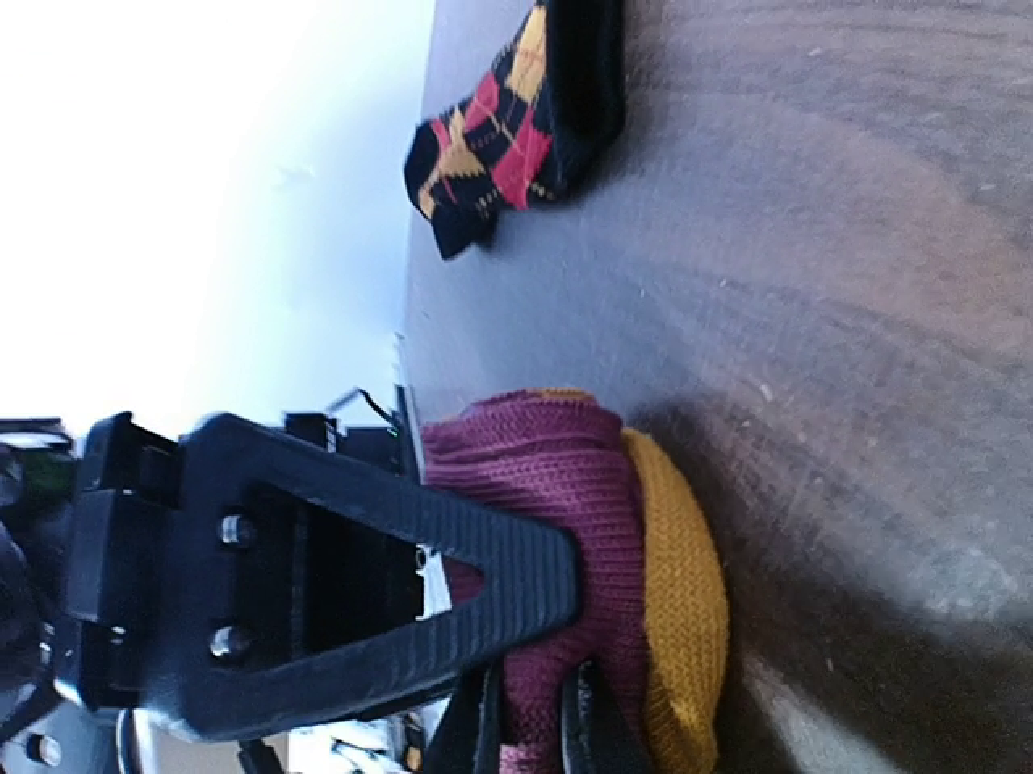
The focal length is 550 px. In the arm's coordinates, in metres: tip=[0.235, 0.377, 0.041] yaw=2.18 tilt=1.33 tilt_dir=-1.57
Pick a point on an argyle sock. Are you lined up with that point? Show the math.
Argyle sock: pixel (554, 92)
Where the gripper would land, going straight down: (533, 676)
Gap right in the image: about 0.004 m
Gap up in the image: about 0.121 m
Image right, in the arm's axes = (cos(yaw), sin(yaw)) = (cos(2.18), sin(2.18)) = (-0.572, 0.820)
Image up, in the arm's axes = (-sin(yaw), cos(yaw)) = (-0.820, -0.572)
Move = gap right * image right + gap up * image up = 0.004 * (-0.572, 0.820) + 0.121 * (-0.820, -0.572) = (-0.102, -0.066) m
New position = tip + move = (0.235, 0.377) + (-0.102, -0.066) = (0.133, 0.311) m
Length of the move = sqrt((-0.102)^2 + (-0.066)^2) = 0.121 m
Lined up (within 0.02 m)? 0.121 >= 0.02, so no
